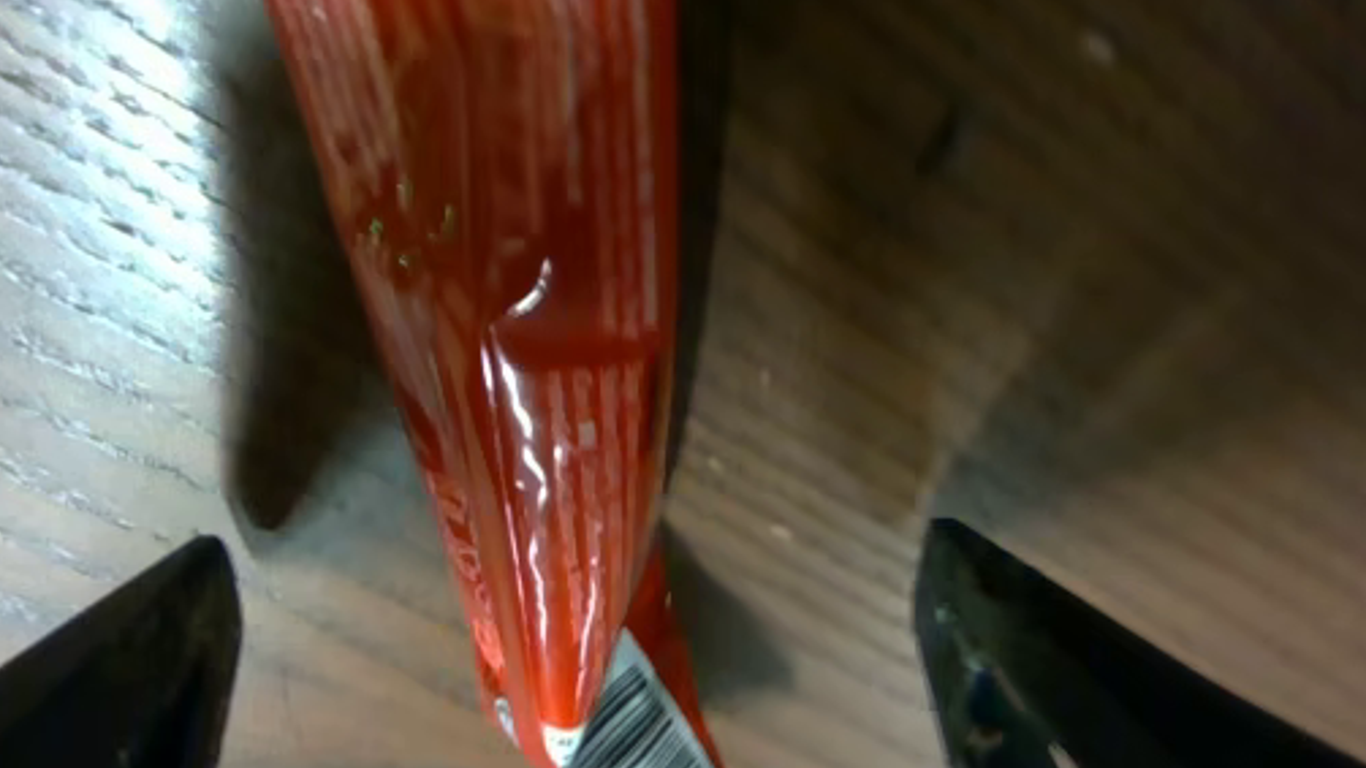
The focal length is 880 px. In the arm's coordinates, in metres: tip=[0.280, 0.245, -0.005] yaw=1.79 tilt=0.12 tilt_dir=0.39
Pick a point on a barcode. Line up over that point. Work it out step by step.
Barcode: pixel (625, 736)
Spot straight below the gripper: (557, 607)
Gap right in the image ≈ 0.007 m
Gap up in the image ≈ -0.010 m
Image right, in the arm's axes = (cos(yaw), sin(yaw)) = (cos(1.79), sin(1.79)) = (-0.217, 0.976)
Image up, in the arm's axes = (-sin(yaw), cos(yaw)) = (-0.976, -0.217)
Move = gap right · image right + gap up · image up = 0.007 · (-0.217, 0.976) + (-0.010) · (-0.976, -0.217) = (0.008, 0.009) m
New position = tip + move = (0.280, 0.245) + (0.008, 0.009) = (0.288, 0.254) m
Distance to move = √(0.008² + 0.009²) = 0.012 m
Lined up before moving (within 0.02 m)? 0.012 < 0.02, so yes
